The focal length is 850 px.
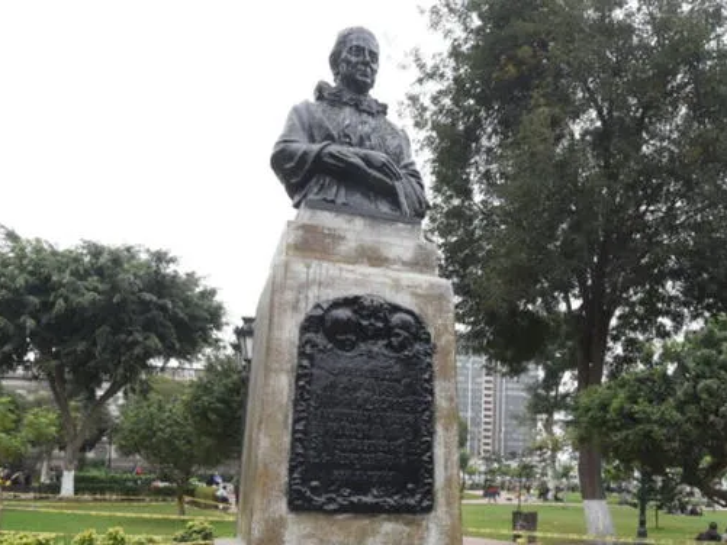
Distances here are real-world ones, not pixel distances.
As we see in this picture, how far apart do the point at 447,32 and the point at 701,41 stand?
6.06 meters

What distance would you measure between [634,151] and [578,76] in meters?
1.95

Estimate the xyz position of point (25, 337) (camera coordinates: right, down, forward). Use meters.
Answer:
(-12.83, 2.45, 32.33)

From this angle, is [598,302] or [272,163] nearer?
[272,163]

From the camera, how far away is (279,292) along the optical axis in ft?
20.3

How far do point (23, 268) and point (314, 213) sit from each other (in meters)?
28.9

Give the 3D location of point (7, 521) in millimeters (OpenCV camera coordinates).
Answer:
(-9381, 6567, 22479)

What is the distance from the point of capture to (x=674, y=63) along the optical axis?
56.6 ft

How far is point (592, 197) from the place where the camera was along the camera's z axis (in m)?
16.8

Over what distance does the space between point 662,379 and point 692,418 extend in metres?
1.03

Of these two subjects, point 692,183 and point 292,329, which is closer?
point 292,329

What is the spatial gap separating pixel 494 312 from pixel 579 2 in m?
6.84

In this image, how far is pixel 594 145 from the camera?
18.3 meters

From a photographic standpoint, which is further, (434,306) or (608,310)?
(608,310)

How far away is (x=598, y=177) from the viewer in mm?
16676

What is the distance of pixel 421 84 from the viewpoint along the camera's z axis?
20.7 m

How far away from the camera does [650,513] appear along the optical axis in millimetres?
37924

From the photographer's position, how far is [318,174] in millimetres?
6912

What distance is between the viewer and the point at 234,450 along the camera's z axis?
2631 centimetres

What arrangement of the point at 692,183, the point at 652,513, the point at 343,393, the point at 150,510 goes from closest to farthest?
1. the point at 343,393
2. the point at 692,183
3. the point at 150,510
4. the point at 652,513

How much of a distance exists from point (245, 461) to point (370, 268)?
1741 mm

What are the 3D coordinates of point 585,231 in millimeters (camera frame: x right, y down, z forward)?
(4454, -830, 17020)

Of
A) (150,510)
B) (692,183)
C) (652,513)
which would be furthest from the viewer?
(652,513)
